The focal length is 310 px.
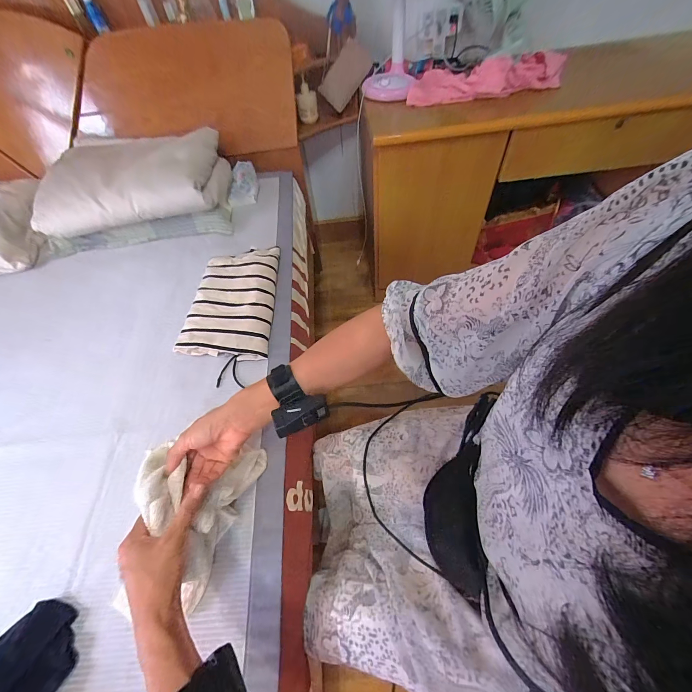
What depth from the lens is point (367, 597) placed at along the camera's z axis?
47.0cm

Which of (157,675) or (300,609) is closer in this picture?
(157,675)

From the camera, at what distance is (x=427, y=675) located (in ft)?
1.301

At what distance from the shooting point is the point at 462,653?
1.290 ft

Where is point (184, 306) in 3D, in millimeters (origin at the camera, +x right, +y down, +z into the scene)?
(-427, -104, 810)

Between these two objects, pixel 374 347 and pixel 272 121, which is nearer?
pixel 374 347

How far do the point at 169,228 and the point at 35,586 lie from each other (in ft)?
2.845

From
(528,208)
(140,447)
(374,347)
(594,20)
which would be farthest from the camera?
(528,208)

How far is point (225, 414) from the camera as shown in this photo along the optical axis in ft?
1.309

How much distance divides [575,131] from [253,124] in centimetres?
97.4

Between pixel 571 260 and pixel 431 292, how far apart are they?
0.142 metres

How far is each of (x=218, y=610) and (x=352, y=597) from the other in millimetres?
202

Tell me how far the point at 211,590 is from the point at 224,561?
0.038m

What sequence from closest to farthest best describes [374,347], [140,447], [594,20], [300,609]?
[374,347] → [300,609] → [140,447] → [594,20]

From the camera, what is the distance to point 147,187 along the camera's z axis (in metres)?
0.831

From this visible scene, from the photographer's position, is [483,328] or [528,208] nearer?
[483,328]

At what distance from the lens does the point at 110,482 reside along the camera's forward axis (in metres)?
0.573

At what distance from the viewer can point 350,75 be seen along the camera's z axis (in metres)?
1.129

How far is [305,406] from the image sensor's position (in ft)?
1.259

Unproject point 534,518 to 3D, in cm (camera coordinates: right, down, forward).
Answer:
(16.0, 14.6, 25.9)

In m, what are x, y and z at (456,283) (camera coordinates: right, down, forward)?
(0.116, -0.066, 0.323)

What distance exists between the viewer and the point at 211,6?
2.982 feet

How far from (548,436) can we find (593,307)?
10.5 cm
